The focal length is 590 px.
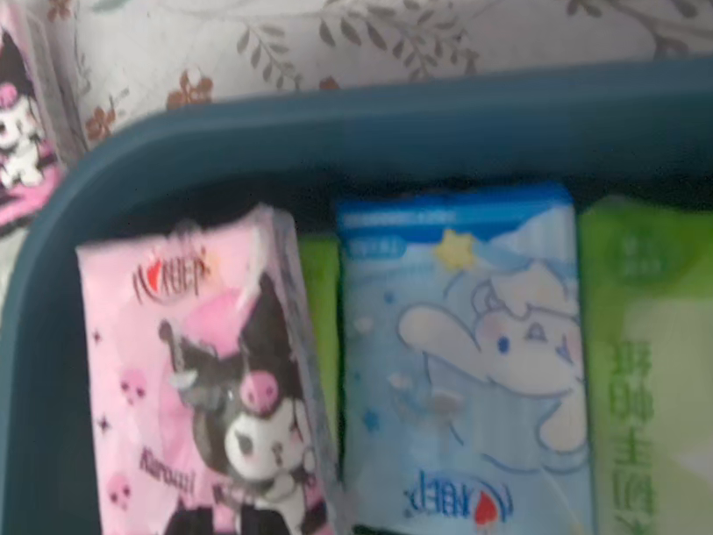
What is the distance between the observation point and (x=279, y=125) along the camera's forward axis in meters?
0.12

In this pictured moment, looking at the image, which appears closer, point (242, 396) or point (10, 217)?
point (242, 396)

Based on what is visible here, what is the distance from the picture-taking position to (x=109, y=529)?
12.2cm

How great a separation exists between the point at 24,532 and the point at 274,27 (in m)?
0.15

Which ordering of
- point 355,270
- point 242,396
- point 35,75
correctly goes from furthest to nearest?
point 35,75, point 355,270, point 242,396

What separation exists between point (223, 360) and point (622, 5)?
135 millimetres

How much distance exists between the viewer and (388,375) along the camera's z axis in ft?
0.46

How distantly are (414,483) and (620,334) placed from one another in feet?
0.17

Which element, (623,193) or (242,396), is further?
(623,193)

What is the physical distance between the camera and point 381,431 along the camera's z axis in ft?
0.46

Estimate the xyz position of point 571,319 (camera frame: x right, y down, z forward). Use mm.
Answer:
(42, 9, 137)

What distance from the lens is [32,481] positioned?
127 mm

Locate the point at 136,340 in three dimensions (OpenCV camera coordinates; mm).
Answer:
(-47, 15, 121)

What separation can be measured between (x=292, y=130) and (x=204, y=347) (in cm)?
4.5

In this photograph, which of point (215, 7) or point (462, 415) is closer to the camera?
point (462, 415)

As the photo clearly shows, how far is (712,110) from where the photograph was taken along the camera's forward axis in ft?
0.36

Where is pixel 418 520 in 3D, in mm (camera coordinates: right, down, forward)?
(12, 51, 141)

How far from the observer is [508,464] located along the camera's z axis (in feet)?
0.45

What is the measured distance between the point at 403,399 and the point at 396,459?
12mm

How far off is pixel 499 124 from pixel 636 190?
50 mm

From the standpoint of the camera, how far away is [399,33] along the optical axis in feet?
0.58

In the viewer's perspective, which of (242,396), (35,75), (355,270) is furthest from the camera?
(35,75)

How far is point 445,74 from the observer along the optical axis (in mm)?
175
